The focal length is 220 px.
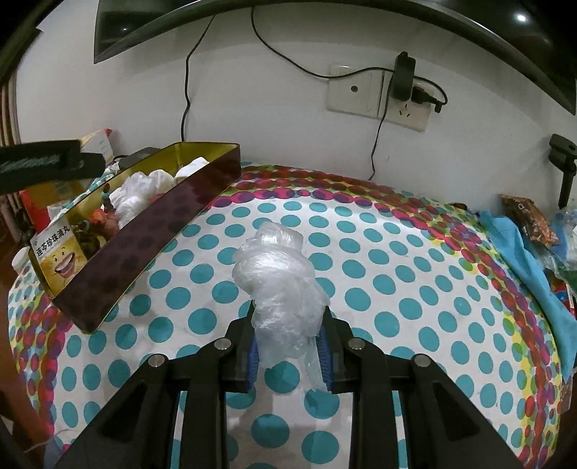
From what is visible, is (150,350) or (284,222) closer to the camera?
(150,350)

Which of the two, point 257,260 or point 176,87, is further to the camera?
point 176,87

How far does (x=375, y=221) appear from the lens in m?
0.28

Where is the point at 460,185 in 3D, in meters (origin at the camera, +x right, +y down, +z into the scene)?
(0.323, -0.111, 0.312)

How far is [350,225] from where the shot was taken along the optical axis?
266mm

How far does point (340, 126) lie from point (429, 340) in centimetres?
33.4

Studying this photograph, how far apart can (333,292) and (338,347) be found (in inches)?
4.72

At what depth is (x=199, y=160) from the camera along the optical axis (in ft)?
0.93

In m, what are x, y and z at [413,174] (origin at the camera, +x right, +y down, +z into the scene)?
(0.225, -0.126, 0.337)

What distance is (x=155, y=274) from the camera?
0.643 ft

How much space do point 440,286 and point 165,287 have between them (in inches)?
10.98

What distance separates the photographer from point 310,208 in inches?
11.46

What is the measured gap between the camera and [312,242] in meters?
0.24

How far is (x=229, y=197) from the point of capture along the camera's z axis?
0.31m

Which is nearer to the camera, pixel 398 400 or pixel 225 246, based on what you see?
pixel 398 400

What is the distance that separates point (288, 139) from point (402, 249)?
0.27m

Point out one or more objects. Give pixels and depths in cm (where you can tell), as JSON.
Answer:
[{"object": "crumpled clear plastic bag", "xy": [281, 281]}, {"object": "dotted tablecloth", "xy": [397, 289], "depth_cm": 19.4}, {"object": "blue cloth", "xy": [523, 274]}, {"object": "medicine box", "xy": [60, 253]}, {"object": "tin", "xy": [152, 220], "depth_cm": 19.4}]

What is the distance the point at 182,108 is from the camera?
369 mm
